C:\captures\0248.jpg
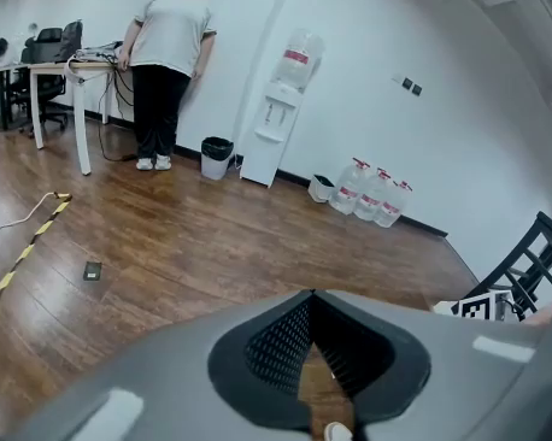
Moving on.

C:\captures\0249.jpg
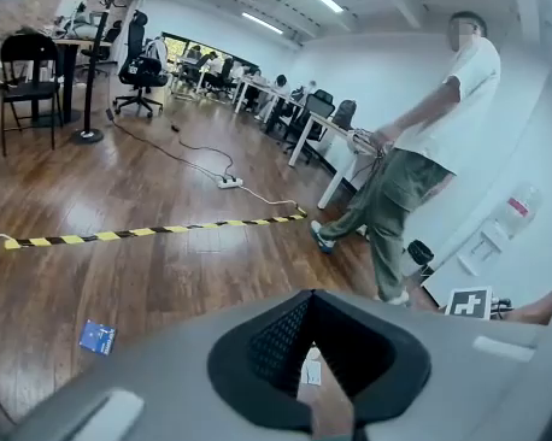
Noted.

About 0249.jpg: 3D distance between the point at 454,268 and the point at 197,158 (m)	2.47
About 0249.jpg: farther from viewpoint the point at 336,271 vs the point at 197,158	point at 197,158
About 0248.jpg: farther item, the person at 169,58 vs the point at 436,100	point at 436,100
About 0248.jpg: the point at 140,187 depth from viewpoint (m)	1.14
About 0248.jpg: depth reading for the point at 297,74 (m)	1.14
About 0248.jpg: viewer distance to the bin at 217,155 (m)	1.36
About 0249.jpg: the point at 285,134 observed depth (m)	3.35
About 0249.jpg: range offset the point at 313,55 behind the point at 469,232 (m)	2.35
